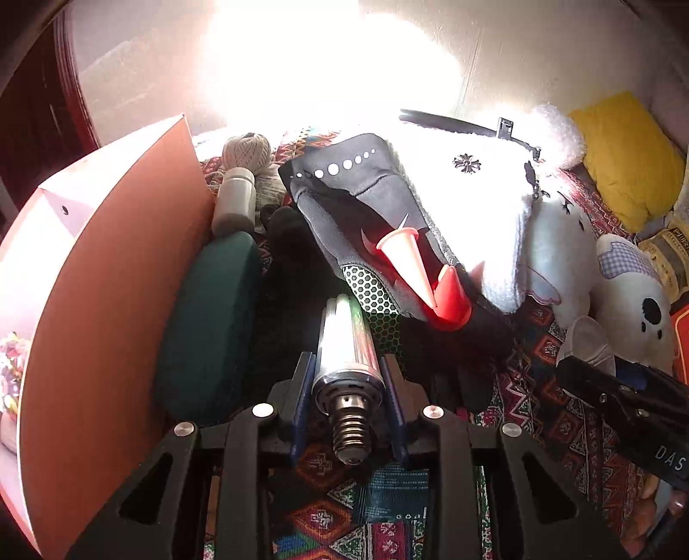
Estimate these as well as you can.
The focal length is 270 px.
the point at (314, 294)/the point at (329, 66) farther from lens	the point at (329, 66)
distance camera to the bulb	11.1 cm
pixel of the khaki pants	khaki pants not found
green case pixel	(207, 327)
